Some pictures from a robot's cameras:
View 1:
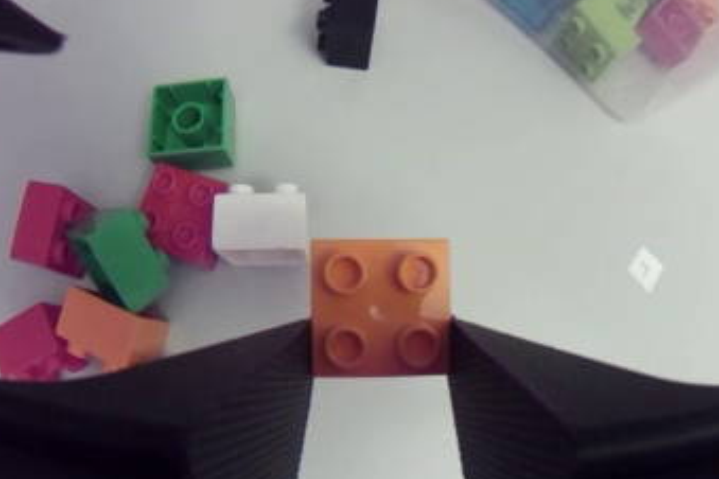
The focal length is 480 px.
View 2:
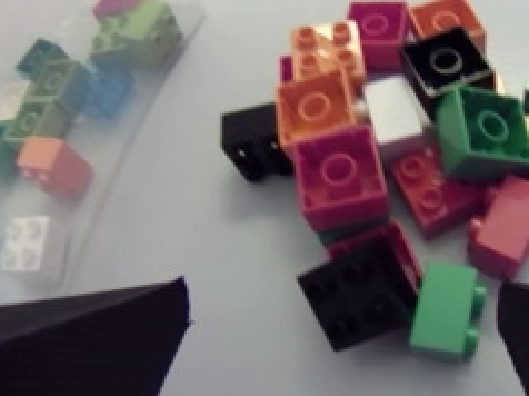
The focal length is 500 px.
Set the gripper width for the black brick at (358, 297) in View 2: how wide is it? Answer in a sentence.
The true width of the black brick at (358, 297) in View 2 is 3.5 cm.
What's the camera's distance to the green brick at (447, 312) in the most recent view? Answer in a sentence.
The distance from the camera to the green brick at (447, 312) in the most recent view is 16.7 cm.
